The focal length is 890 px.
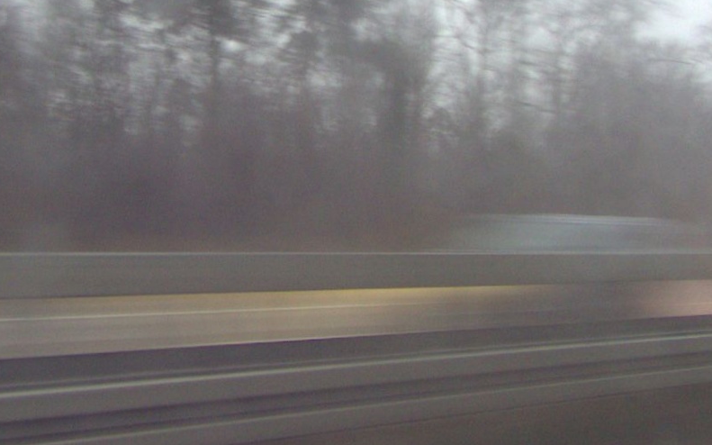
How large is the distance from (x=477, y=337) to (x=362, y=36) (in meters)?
33.3

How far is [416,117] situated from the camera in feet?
146

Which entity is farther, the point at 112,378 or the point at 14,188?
the point at 14,188

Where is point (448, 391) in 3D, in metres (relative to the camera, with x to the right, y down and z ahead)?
(0.46, 0.84, 4.77)

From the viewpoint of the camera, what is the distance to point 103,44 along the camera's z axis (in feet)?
167

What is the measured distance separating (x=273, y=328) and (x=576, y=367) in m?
1.80

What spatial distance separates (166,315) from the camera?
4032 millimetres

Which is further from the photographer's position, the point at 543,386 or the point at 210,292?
the point at 543,386

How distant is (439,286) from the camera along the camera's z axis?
16.7 ft

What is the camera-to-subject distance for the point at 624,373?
576cm

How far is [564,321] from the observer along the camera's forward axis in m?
6.77

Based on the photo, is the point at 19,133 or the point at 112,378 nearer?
the point at 112,378

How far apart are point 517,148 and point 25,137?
2694cm

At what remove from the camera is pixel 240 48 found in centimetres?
4511

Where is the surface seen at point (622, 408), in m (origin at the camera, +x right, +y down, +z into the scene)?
(1.87, 1.29, 6.87)

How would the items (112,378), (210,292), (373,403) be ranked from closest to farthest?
(112,378), (210,292), (373,403)

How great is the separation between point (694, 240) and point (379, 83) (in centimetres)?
3212

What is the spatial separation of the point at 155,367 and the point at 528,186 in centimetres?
4679

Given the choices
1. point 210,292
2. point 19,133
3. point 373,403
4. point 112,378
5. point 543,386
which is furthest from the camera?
point 19,133

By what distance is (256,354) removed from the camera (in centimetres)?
479

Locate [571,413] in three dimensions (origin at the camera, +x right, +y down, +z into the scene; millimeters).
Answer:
(1495, 1313, 6762)

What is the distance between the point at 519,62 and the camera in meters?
49.4

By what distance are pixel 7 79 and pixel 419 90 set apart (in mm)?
20456
